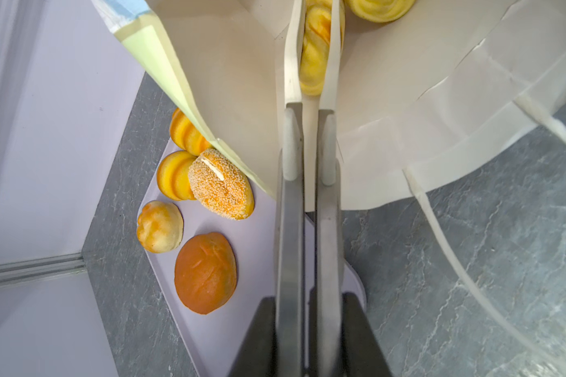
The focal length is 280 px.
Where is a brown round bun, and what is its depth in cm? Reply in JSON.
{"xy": [205, 265], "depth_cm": 33.6}
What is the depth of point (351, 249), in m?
0.27
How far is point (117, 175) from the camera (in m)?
0.60
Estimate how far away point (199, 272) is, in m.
0.34
